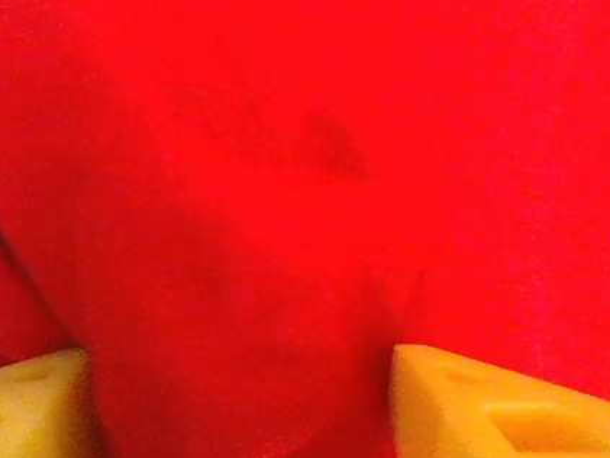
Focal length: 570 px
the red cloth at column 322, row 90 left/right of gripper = right
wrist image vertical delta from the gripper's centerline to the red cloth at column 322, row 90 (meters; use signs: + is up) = 0.040
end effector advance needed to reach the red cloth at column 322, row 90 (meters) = 0.026
